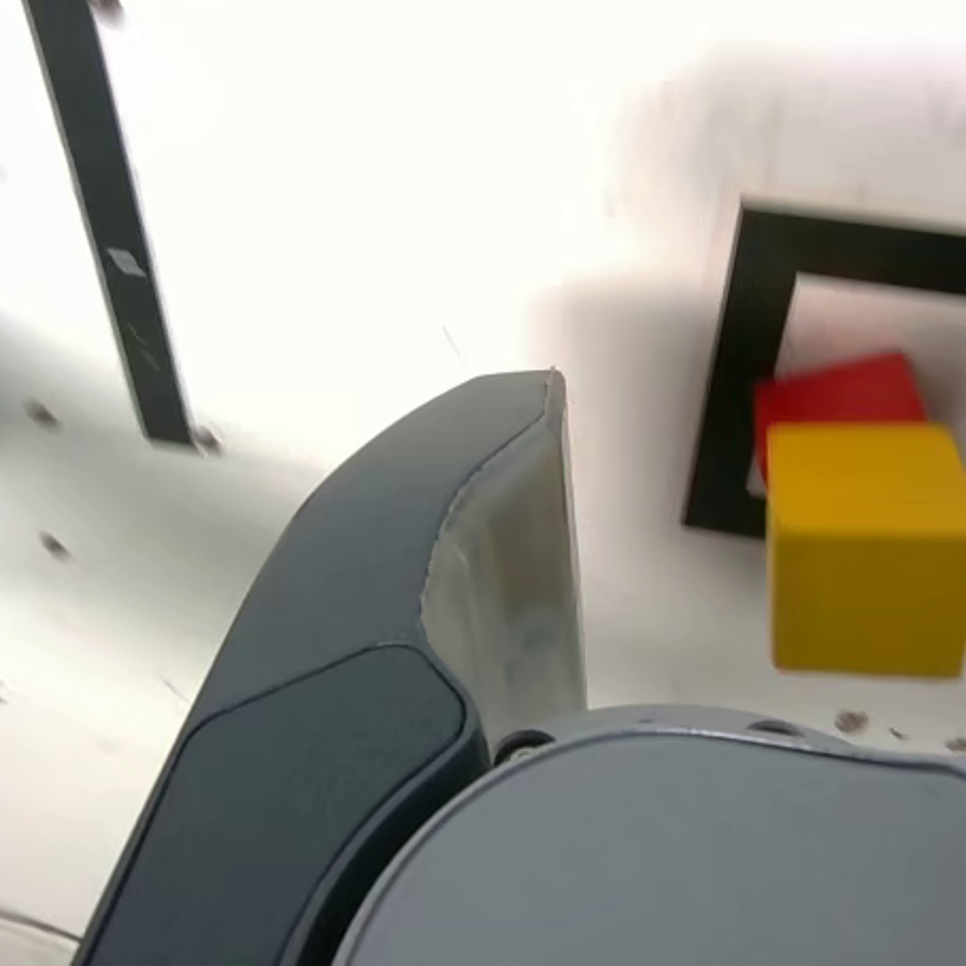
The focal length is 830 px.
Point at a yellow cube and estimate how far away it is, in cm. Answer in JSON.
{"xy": [875, 528], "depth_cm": 16.3}
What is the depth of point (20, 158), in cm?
23.9
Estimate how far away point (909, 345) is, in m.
0.221
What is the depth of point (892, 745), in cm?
30.7
